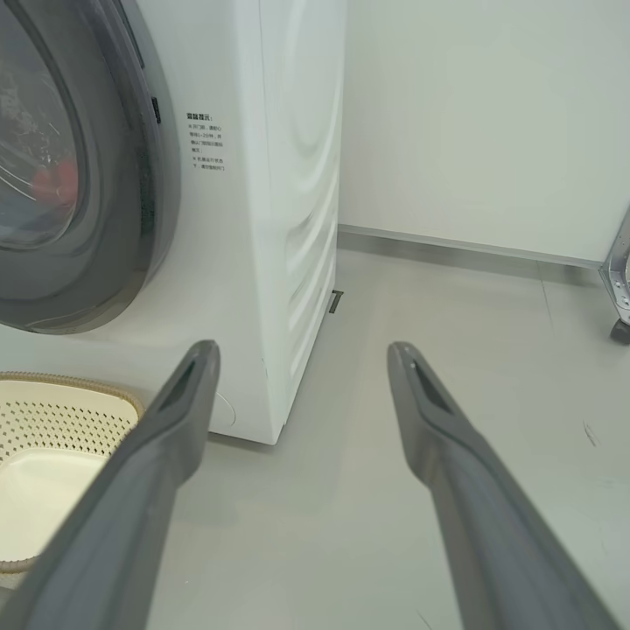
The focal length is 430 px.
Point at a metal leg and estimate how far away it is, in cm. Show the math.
Position in the image: (614, 269)
Opposite edges: (619, 341), (627, 210)
Apparent span = sqrt((627 - 619)**2 + (341 - 210)**2) = 131 px
Real span ~ 24.9 cm
Distance from the camera = focal length * real span / apparent span = 430 * 24.9 / 131 = 81.7 cm
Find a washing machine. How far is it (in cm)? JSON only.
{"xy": [116, 163], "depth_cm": 34.1}
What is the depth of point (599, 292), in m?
0.901
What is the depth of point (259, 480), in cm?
58.1
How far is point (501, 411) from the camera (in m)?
0.664
